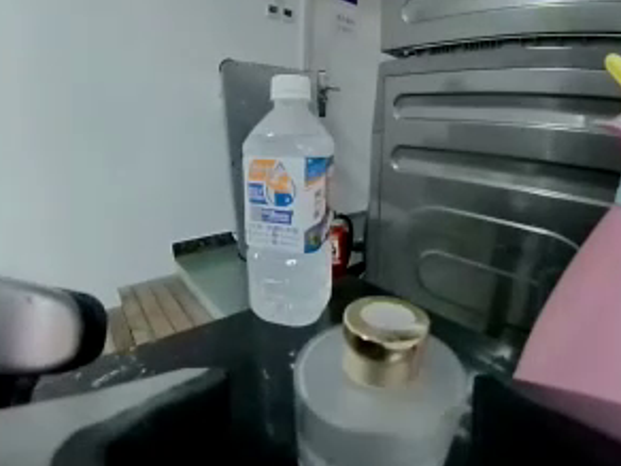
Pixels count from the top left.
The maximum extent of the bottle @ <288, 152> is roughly 20.2 centimetres.
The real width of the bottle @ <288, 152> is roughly 6.3 centimetres.
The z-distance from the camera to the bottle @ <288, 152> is 22.7 centimetres.
